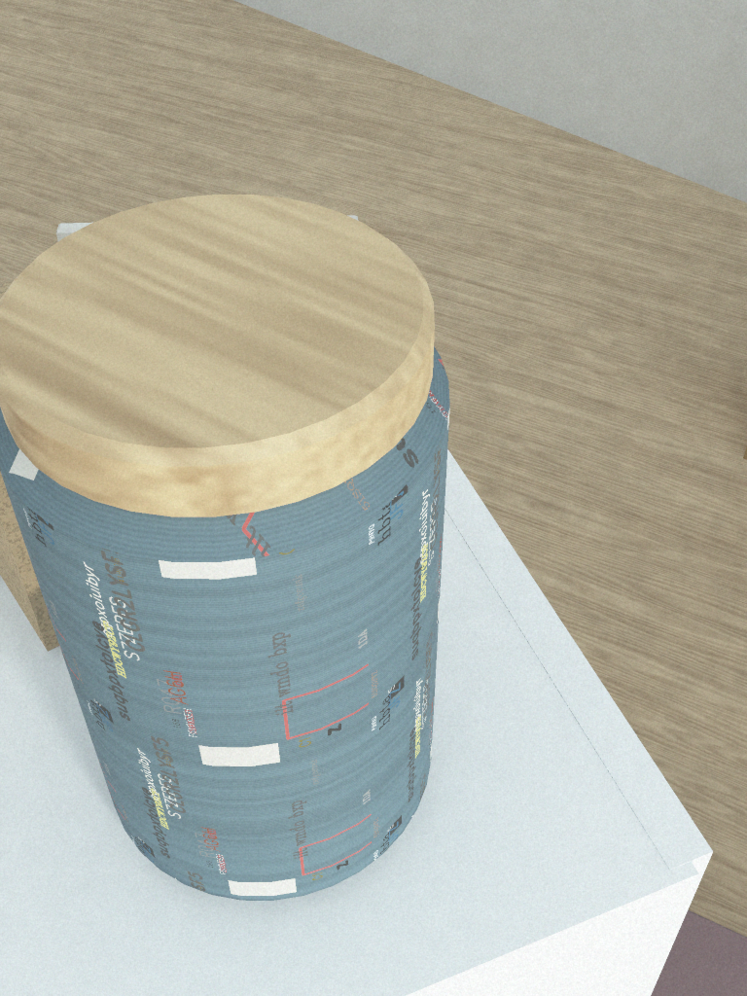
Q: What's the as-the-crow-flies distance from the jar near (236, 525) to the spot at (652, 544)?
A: 2.18 metres
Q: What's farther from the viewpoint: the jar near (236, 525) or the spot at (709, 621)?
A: the spot at (709, 621)
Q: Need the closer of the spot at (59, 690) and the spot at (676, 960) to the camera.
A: the spot at (59, 690)
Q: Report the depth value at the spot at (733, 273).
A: 2.95 metres
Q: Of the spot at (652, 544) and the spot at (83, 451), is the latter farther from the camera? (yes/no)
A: no
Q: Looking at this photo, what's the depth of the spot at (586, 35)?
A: 3.27 metres
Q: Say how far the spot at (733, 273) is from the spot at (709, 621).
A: 1.20 metres
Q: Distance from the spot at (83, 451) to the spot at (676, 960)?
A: 0.73 metres
